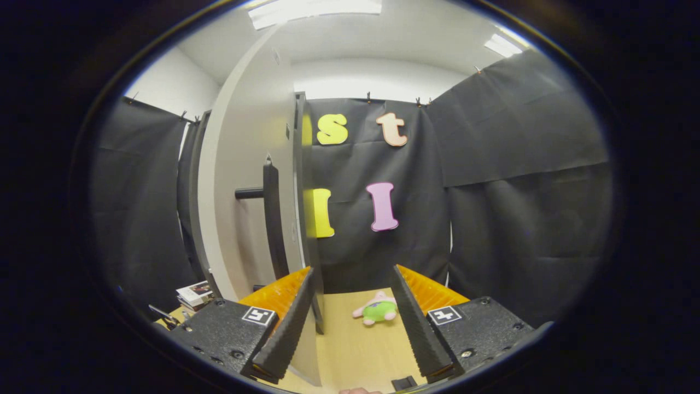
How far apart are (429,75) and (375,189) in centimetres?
131.4

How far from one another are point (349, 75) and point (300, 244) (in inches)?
54.24

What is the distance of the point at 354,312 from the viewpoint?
1.982 ft

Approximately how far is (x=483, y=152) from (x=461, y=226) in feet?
1.536

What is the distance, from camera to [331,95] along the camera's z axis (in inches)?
40.11

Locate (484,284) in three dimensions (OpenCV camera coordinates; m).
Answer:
(0.689, 0.494, 0.628)

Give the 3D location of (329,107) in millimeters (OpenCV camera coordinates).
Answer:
(-146, -689, 993)

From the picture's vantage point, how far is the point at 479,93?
0.554m

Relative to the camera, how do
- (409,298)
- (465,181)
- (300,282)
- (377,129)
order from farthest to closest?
(377,129), (465,181), (300,282), (409,298)

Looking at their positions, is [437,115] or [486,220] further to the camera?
[437,115]

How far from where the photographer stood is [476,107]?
0.612m

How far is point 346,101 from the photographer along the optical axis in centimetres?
101.0

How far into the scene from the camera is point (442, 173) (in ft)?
3.151

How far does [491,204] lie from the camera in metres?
0.645

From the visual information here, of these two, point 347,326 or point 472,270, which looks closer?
point 347,326

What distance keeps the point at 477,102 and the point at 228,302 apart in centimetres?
109.3

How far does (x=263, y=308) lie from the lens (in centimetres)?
7.5

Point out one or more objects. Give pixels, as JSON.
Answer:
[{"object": "cabinet door", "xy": [245, 182]}]
